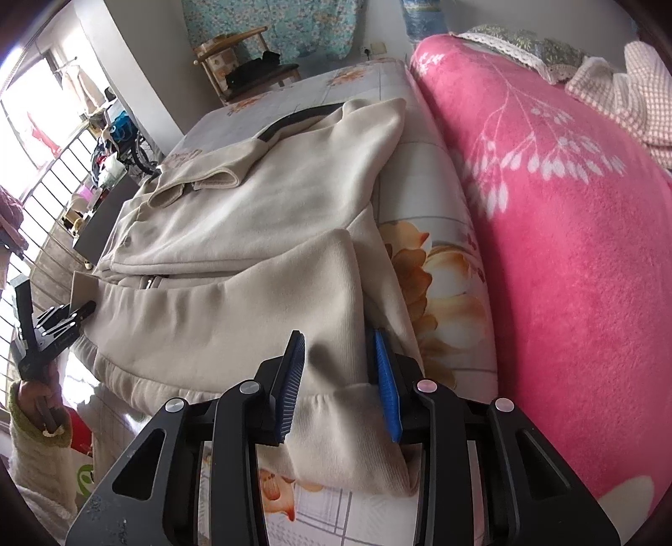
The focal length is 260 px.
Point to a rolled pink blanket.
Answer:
(566,252)

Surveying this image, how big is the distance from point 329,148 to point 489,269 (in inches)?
7.15

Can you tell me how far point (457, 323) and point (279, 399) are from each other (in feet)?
0.312

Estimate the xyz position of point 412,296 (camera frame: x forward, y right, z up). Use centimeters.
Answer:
(13.6, 3.9, -1.1)

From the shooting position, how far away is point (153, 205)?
0.301 meters

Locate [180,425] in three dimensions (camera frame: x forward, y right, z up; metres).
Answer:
(0.054, -0.046, -0.043)

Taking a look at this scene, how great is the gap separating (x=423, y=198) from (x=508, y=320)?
0.101 meters

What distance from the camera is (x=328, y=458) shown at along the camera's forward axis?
0.094 meters

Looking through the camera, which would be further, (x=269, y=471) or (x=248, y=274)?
(x=248, y=274)

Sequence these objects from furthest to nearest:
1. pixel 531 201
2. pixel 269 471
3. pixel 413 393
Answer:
pixel 531 201 > pixel 269 471 > pixel 413 393

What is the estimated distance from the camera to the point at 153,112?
1.077m

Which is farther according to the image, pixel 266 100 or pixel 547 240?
pixel 266 100

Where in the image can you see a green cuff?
(38, 424)

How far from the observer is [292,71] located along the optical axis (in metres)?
0.945

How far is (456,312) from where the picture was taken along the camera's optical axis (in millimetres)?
126

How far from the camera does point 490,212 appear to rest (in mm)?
172

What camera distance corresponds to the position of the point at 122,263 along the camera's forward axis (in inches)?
9.65

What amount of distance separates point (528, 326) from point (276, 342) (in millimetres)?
148

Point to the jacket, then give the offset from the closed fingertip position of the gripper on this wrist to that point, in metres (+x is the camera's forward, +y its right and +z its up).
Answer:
(252, 211), offset (0.063, -0.072, 0.088)

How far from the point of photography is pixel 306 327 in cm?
13.3
